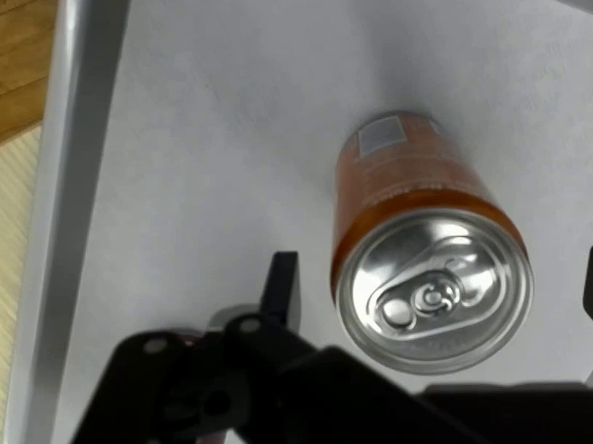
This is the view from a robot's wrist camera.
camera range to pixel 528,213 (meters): 0.24
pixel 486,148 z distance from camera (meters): 0.23
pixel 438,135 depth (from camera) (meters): 0.20
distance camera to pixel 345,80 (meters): 0.22
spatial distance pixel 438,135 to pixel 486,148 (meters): 0.04
